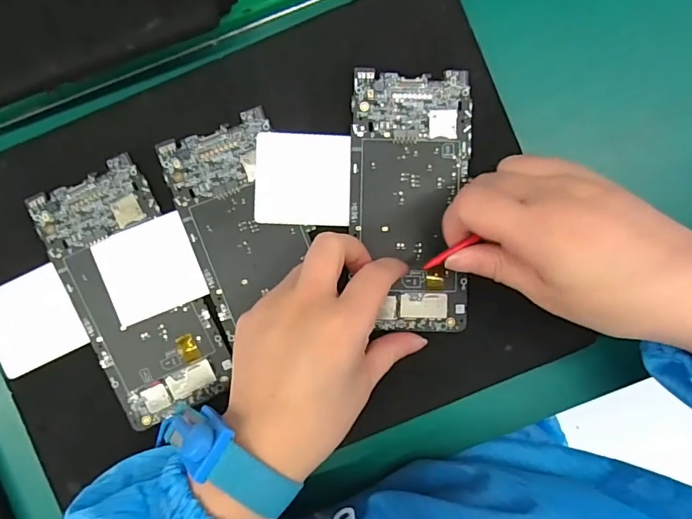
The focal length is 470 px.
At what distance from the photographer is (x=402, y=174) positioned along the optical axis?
289 millimetres

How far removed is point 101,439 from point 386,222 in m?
0.231

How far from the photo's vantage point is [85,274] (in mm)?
281

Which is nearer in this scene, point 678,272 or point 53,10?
point 678,272

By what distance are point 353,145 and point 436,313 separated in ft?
0.372

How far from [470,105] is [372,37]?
0.240 feet

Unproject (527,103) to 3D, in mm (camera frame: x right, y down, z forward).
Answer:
(179, -154, 476)

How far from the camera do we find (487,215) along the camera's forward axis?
22.8cm

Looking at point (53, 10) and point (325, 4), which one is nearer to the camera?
point (53, 10)

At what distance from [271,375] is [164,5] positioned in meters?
0.198

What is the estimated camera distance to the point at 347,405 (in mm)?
239

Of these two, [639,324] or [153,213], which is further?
[153,213]

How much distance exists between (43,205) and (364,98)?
0.204m

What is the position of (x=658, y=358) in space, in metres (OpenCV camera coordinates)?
(0.165, 0.052, 0.258)

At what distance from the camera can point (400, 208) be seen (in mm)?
289

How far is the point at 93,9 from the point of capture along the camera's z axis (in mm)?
239

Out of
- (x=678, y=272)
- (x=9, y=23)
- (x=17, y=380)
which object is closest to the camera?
(x=678, y=272)

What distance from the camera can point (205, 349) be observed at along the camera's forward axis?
0.287 metres

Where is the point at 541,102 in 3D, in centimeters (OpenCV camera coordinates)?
(19.1, -15.4, 47.3)

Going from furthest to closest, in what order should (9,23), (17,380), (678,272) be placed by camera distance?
1. (17,380)
2. (9,23)
3. (678,272)

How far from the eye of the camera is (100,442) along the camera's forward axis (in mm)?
301

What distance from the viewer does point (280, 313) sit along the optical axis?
0.232 meters

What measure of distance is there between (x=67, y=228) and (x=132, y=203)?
4.2 cm
